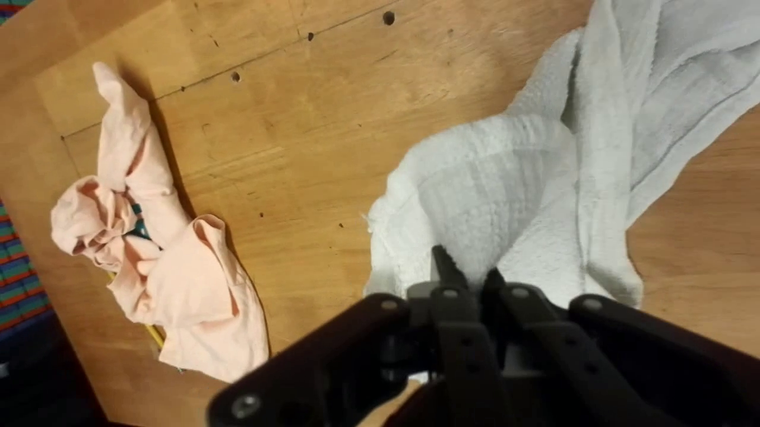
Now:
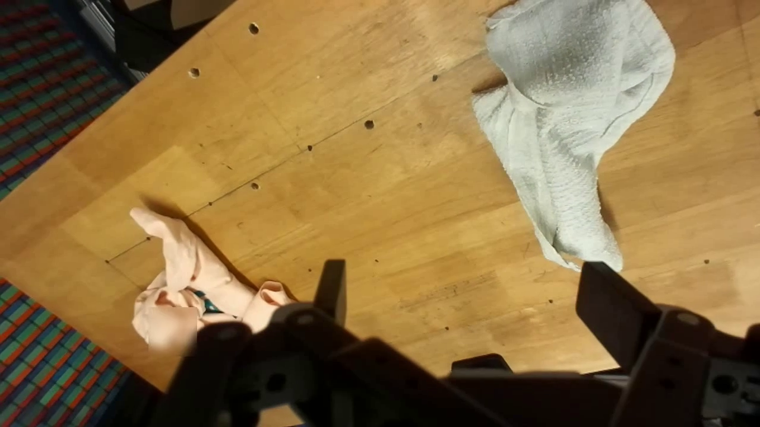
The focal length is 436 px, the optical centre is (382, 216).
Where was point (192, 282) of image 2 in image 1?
[126, 177]
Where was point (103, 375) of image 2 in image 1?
[28, 298]
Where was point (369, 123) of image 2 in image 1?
[389, 16]
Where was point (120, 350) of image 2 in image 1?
[40, 258]
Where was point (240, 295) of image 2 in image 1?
[172, 218]
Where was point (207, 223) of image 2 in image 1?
[172, 115]
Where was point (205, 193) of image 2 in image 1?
[182, 72]
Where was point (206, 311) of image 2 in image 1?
[134, 231]
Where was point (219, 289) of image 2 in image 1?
[152, 199]
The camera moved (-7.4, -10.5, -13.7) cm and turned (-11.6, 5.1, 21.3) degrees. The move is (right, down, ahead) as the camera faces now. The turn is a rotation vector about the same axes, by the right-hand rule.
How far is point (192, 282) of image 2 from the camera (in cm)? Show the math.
In image 1: (126, 177)
Lens distortion: small
Without the rotation = (126, 177) rotated by (11.6, -5.1, -21.3) degrees = (53, 195)
Parallax in x = 53 - 192 = -139 px
Pixels from centre = 53 - 382 = -329 px
Depth = (focal length * move right - pixels from centre * move ahead) / parallax = (436 * (-7.4) - (-329) * (-13.7)) / (-139) = (-3226.4 - 4507.3) / (-139) = -7733.7 / (-139) = 55.6 cm
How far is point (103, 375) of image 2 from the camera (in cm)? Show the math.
In image 1: (28, 298)
Lens distortion: small
Without the rotation = (28, 298) rotated by (11.6, -5.1, -21.3) degrees = (20, 346)
Parallax in x = 20 - 103 = -83 px
Pixels from centre = 20 - 382 = -362 px
Depth = (focal length * move right - pixels from centre * move ahead) / parallax = (436 * (-7.4) - (-362) * (-13.7)) / (-83) = (-3226.4 - 4959.4) / (-83) = -8185.8 / (-83) = 98.6 cm
